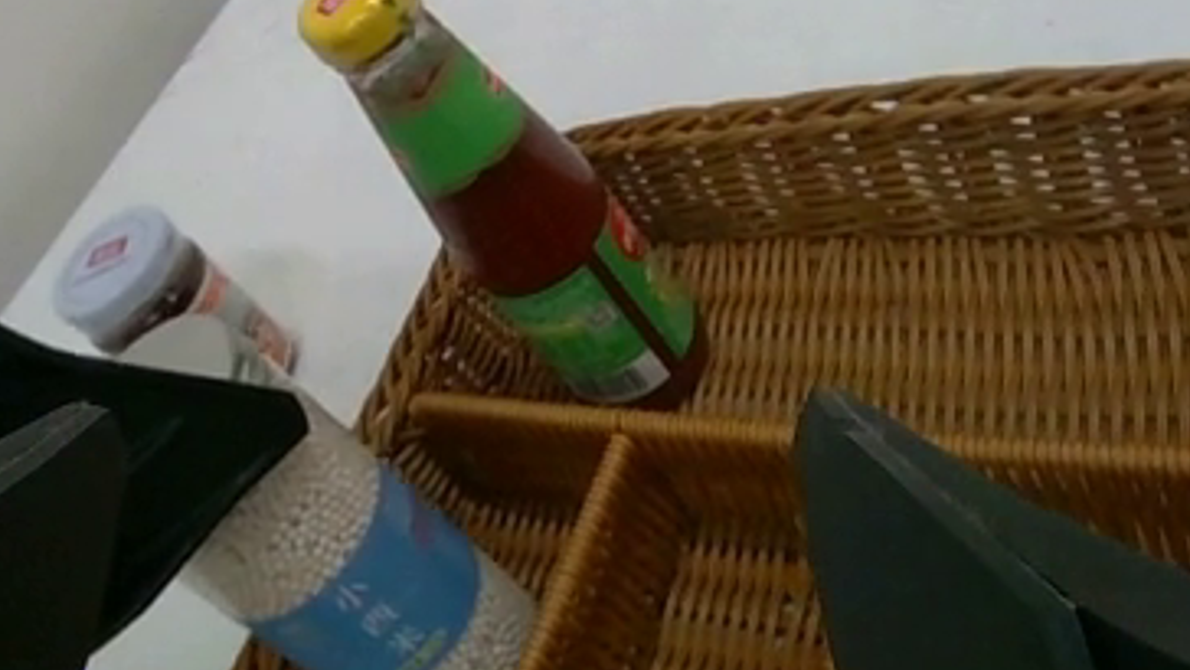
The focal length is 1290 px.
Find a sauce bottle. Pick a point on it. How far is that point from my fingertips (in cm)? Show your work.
Where the fingertips would meet: pixel (456, 426), depth ~ 14.9 cm
Sauce bottle: pixel (527, 217), depth ~ 37.9 cm
Ahead = object depth - fingertip depth = 37.9 - 14.9 = 23.0 cm
Right of the fingertips ~ 1.3 cm
Down from the fingertips ~ -3.2 cm
Total distance = sqrt(ahead**2 + right**2 + down**2) = sqrt(23.0**2 + 1.3**2 + (-3.2)**2) = 23.3 cm
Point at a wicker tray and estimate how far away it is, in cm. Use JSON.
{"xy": [1100, 279], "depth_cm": 38.6}
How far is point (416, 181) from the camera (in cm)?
37.4
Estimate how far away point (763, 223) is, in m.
0.46
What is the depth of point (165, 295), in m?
0.53
